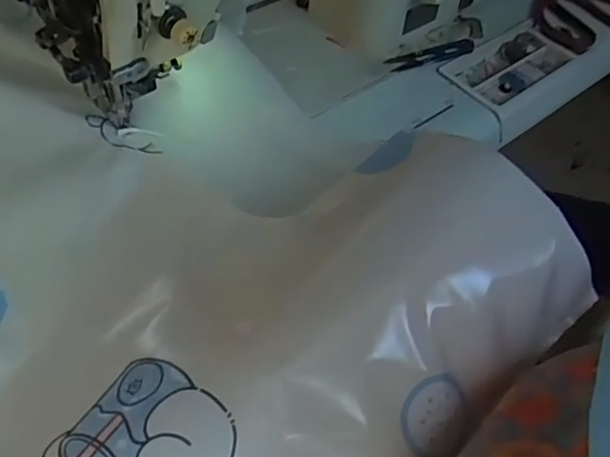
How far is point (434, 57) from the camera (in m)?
0.651
